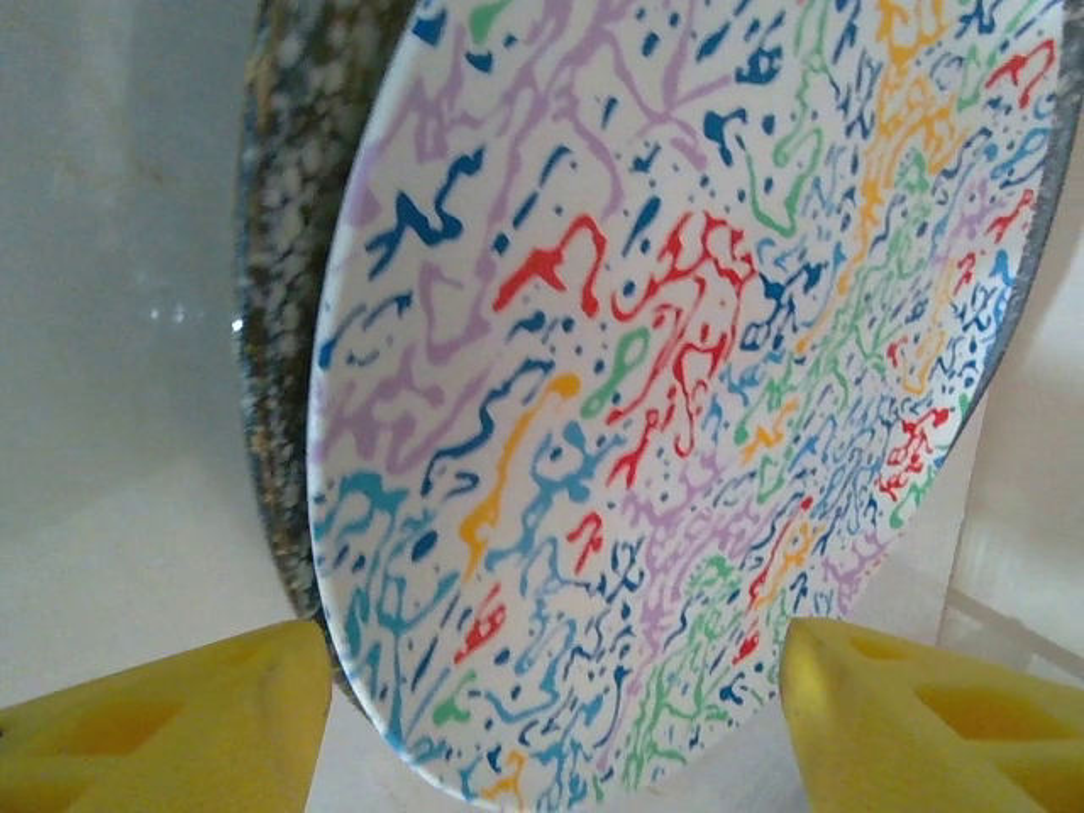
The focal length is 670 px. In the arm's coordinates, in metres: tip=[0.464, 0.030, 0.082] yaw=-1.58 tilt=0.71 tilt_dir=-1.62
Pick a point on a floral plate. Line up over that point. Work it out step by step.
Floral plate: at (678, 390)
Spot straight below the gripper: (447, 557)
Offset right in the image ≈ 0.058 m
Offset up in the image ≈ 0.013 m
Image right, in the arm's axes = (cos(yaw), sin(yaw)) = (cos(-1.58), sin(-1.58)) = (-0.009, -1.000)
Image up, in the arm's axes = (-sin(yaw), cos(yaw)) = (1.000, -0.009)
Move = offset right × image right + offset up × image up = 0.058 × (-0.009, -1.000) + 0.013 × (1.000, -0.009) = (0.012, -0.058) m
New position = tip + move = (0.464, 0.030) + (0.012, -0.058) = (0.476, -0.028) m
Distance to move = √(0.012² + (-0.058)²) = 0.059 m
Lined up to begin with (within 0.02 m)? 0.059 ≥ 0.02, so no
